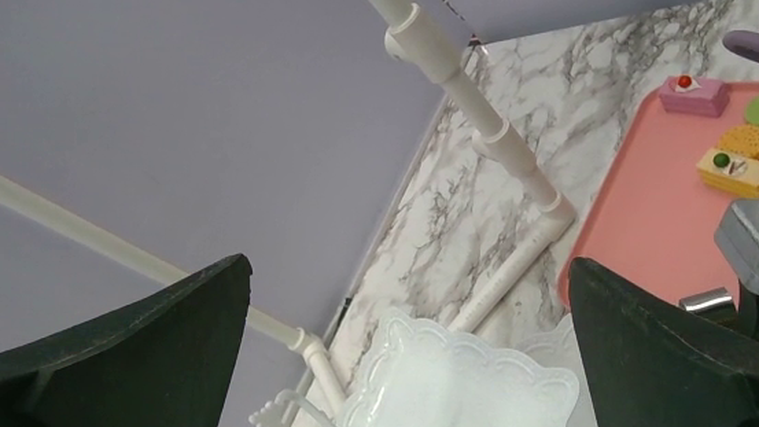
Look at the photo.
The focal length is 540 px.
how far away is the pink rectangular tray from the camera in this shot
Measure in centimetres. Roughly is fine. Don't use digits.

fifty-eight centimetres

open gripper how much for the small toy pastry seen at <692, 95>? Measure in centimetres. Roughly is fine. Don't use digits.

four centimetres

